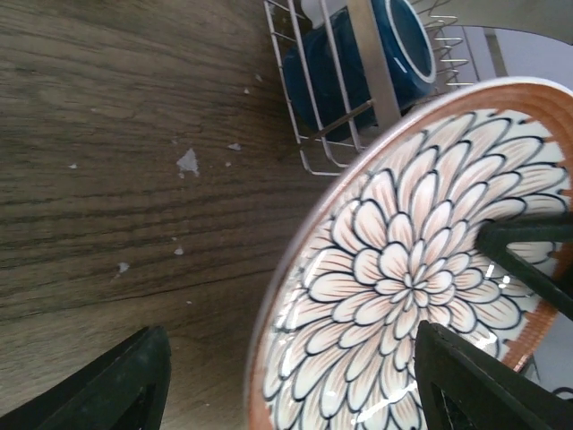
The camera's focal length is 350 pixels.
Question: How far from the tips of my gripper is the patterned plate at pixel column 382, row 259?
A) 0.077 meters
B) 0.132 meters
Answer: A

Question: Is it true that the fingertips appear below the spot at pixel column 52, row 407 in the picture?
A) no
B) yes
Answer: A

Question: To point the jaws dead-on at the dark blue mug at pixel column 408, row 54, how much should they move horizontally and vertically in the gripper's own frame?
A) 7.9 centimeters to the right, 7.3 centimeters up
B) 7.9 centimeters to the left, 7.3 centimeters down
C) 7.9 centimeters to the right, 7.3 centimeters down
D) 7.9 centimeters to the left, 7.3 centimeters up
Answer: A

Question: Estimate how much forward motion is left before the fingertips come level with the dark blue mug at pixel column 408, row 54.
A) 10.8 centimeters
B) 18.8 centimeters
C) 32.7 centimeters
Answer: B

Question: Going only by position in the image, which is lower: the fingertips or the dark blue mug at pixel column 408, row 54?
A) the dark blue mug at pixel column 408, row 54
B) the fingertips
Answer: B

